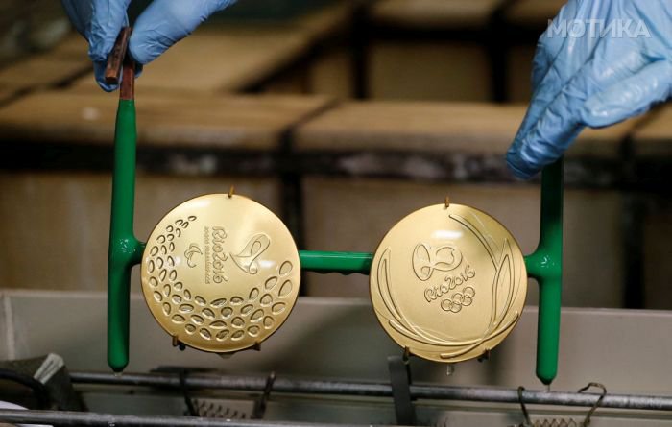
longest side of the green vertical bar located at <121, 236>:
149 millimeters.
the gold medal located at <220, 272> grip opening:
84 millimeters.
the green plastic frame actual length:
246 millimeters.
